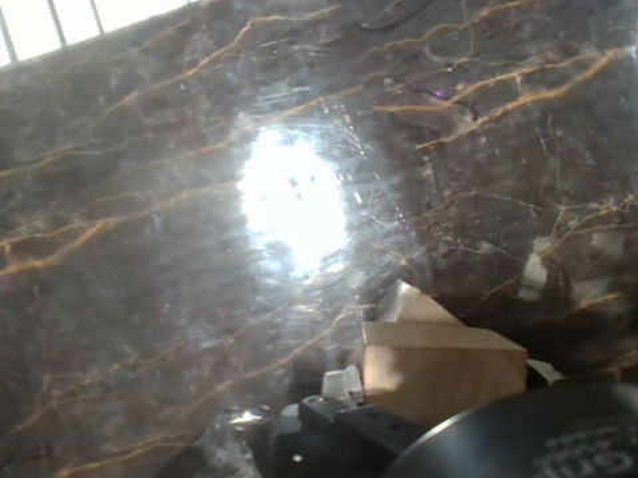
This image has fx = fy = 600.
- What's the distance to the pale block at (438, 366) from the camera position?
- approximately 17.8 centimetres
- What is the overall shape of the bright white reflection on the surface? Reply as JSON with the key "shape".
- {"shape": "oval"}
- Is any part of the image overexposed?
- Yes, a strong glare in the middle and the bright area at the top left are washed out to white.
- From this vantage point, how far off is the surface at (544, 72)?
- approximately 28.9 centimetres
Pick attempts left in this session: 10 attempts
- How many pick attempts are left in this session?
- There are 10 attempts left in this session.
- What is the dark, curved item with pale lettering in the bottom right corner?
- It looks like part of the gripper, with a rounded black body.
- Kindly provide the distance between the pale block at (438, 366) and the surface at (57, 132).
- approximately 22.0 centimetres
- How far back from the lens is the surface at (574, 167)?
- approximately 28.8 centimetres
